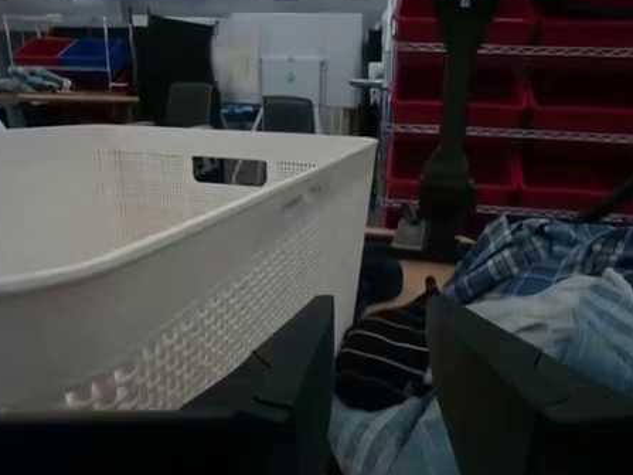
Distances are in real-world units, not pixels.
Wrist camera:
the spot at pixel (31, 360) to the spot at pixel (592, 132) dist: 85.4 inches.
estimated 3D distance, the spot at pixel (279, 458) to the spot at pixel (514, 10): 91.4 inches.
camera range to the spot at pixel (514, 10): 76.6 inches.
the spot at pixel (31, 360) distance from viewpoint: 3.5 inches.
